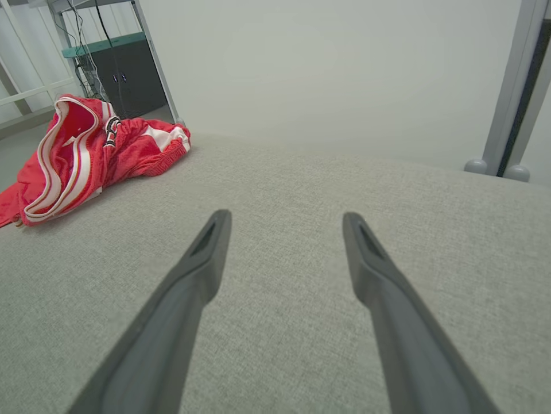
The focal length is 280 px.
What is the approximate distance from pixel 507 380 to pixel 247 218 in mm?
226

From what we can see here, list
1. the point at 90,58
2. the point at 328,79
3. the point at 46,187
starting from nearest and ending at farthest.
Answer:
the point at 46,187, the point at 328,79, the point at 90,58

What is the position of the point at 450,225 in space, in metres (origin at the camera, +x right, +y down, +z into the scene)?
(0.153, 0.016, 0.236)

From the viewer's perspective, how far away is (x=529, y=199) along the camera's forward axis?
256mm

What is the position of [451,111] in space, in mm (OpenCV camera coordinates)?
(343, -186, 522)

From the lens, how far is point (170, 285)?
7.5 cm

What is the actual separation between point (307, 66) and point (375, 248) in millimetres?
667

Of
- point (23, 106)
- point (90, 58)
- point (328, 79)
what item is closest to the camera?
point (328, 79)

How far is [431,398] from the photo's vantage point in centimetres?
5.2

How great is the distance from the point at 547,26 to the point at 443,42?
0.15m

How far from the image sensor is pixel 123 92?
2039mm

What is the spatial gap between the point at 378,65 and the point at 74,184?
0.56 metres

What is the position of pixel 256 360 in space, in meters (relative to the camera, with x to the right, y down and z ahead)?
(-0.011, 0.093, 0.171)

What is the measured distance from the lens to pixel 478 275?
18.9 centimetres

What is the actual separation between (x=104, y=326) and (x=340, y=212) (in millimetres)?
216

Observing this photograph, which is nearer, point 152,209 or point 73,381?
point 73,381

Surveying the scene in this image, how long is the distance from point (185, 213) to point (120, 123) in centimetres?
19.0

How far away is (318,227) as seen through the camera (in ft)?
0.84

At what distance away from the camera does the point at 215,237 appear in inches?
3.61

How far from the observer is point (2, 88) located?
2499 mm

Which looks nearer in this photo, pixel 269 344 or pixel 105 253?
pixel 269 344

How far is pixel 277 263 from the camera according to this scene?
23.0cm
